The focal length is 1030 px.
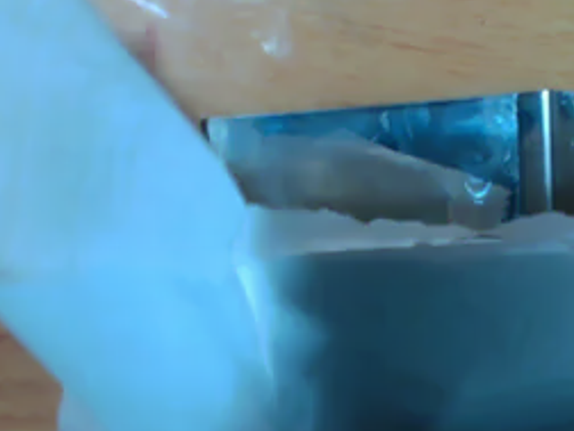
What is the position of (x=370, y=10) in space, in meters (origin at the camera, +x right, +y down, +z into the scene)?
(0.022, -0.056, 0.281)

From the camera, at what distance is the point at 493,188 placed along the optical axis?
28.8cm

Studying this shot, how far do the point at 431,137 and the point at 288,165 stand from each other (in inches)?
1.58

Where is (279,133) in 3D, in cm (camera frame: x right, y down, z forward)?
(-0.2, -2.3, 28.4)

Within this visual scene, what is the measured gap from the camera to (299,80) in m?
0.28

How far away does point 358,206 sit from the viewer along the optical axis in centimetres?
28.6

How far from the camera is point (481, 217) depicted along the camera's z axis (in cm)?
28.9

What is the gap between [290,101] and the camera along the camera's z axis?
28.5 cm

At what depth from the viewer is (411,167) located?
286 millimetres

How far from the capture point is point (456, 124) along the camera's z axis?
0.28 metres

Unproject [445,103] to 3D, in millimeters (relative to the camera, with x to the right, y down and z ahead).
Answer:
(43, -31, 284)

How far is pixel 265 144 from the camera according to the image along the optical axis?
28.4 centimetres

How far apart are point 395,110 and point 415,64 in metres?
0.01

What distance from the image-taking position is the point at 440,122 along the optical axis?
285 mm
